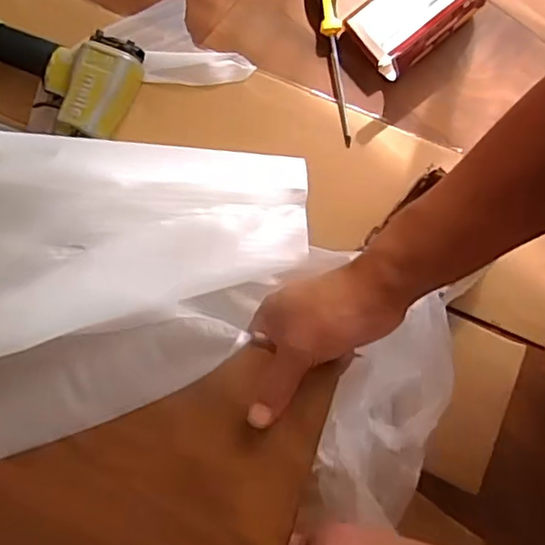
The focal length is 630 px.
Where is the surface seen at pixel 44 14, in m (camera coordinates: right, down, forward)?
(-0.255, -0.287, 0.658)

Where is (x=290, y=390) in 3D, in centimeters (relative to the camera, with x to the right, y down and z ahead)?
(1.3, 7.7, 47.6)

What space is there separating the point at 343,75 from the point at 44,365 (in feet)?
1.304

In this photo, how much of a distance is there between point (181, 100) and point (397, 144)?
23.4 centimetres

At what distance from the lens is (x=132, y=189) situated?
51.0 cm

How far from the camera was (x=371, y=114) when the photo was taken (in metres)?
0.643

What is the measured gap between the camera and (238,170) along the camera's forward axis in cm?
54.0

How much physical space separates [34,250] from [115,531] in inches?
8.49

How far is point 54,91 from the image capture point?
0.631 meters

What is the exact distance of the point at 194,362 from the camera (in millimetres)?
504

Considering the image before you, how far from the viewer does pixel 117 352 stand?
51.2 centimetres

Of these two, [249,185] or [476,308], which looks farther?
[476,308]

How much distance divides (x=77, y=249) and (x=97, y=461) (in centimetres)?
15.9

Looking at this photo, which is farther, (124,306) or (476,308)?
(476,308)

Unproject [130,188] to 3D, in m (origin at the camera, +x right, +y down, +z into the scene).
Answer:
(-0.115, -0.072, 0.509)

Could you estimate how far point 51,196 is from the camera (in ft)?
1.711

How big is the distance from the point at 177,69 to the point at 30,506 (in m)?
0.414

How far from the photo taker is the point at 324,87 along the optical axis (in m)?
0.645

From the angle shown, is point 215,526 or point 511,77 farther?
point 511,77

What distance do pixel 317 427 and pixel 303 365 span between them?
0.045 meters

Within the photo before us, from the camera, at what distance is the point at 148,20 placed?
64.9 cm
